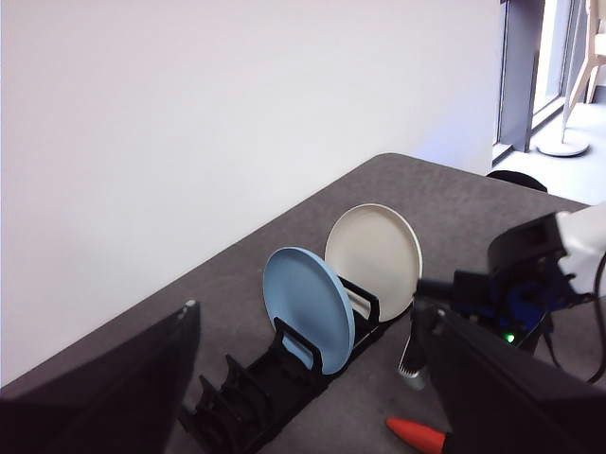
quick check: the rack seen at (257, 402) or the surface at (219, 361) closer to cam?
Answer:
The rack seen at (257, 402).
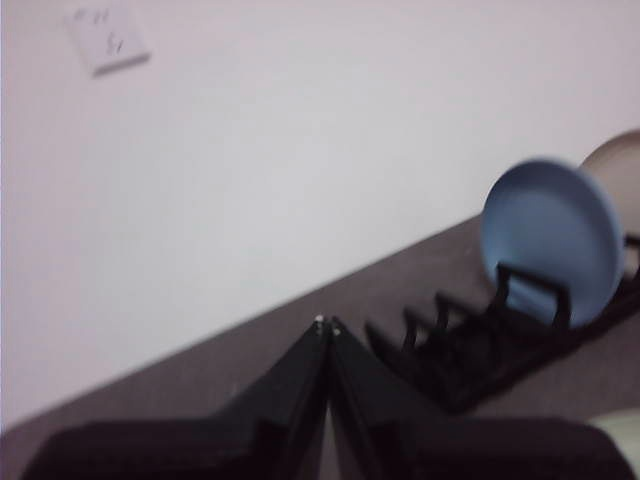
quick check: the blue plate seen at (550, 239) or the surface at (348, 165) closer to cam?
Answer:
The blue plate seen at (550, 239).
